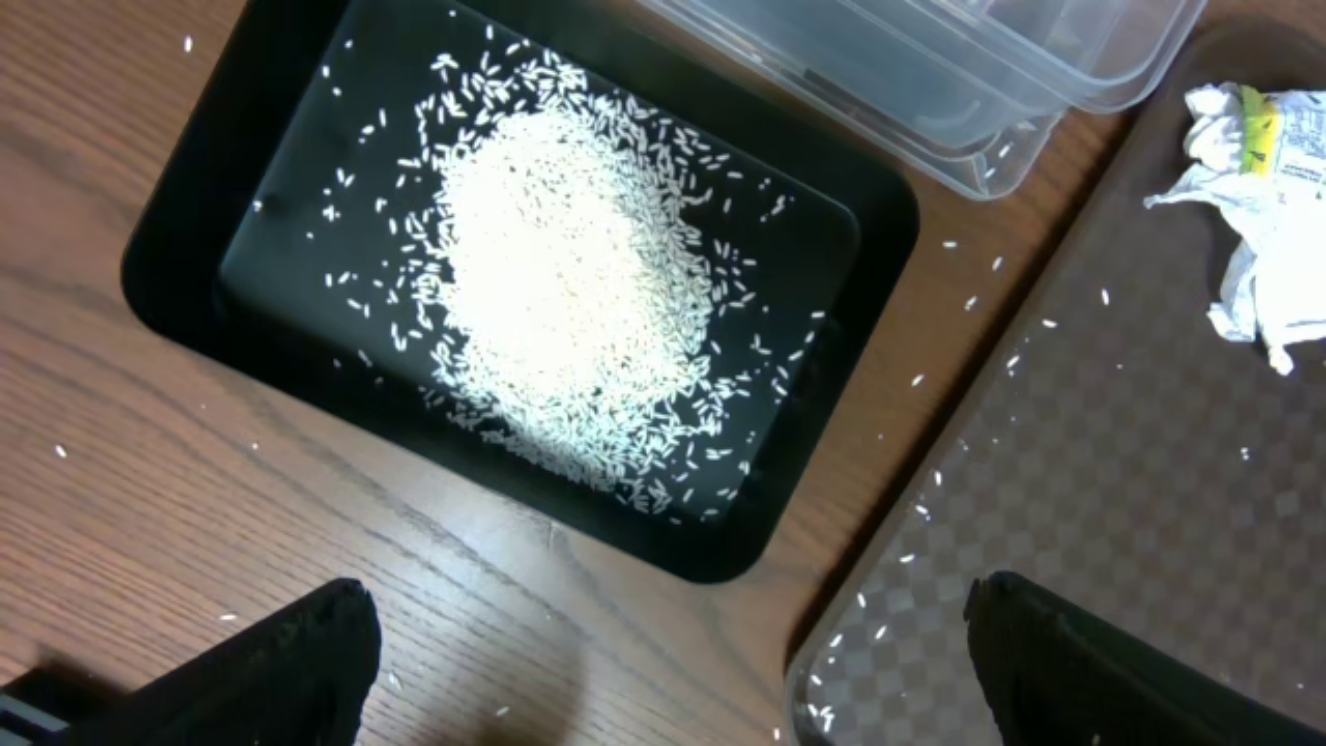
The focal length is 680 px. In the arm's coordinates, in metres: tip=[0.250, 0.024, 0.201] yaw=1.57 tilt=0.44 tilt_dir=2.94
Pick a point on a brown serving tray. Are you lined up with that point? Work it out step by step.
Brown serving tray: pixel (1080, 500)
Spot straight below the gripper: (622, 439)
Error right in the picture ≈ 0.219 m
Error up in the picture ≈ -0.031 m
Picture right, in the arm's axes = (cos(yaw), sin(yaw)) = (cos(1.57), sin(1.57)) = (0.001, 1.000)
Picture up, in the arm's axes = (-sin(yaw), cos(yaw)) = (-1.000, 0.001)
Move = error right × picture right + error up × picture up = 0.219 × (0.001, 1.000) + (-0.031) × (-1.000, 0.001) = (0.031, 0.219) m
Goal = tip + move = (0.250, 0.024) + (0.031, 0.219) = (0.281, 0.243) m
Length of the move = √(0.031² + 0.219²) = 0.221 m
Lined up (within 0.02 m)? 0.221 ≥ 0.02, so no
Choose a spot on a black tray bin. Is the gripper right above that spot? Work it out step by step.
Black tray bin: pixel (187, 239)
Spot straight below the gripper: (622, 439)
Error right in the picture ≈ -0.175 m
Error up in the picture ≈ 0.083 m
Picture right, in the arm's axes = (cos(yaw), sin(yaw)) = (cos(1.57), sin(1.57)) = (0.001, 1.000)
Picture up, in the arm's axes = (-sin(yaw), cos(yaw)) = (-1.000, 0.001)
Move = error right × picture right + error up × picture up = -0.175 × (0.001, 1.000) + 0.083 × (-1.000, 0.001) = (-0.083, -0.175) m
Goal = tip + move = (0.250, 0.024) + (-0.083, -0.175) = (0.167, -0.151) m
Length of the move = √((-0.083)² + (-0.175)²) = 0.194 m
Lined up (within 0.02 m)? 0.194 ≥ 0.02, so no
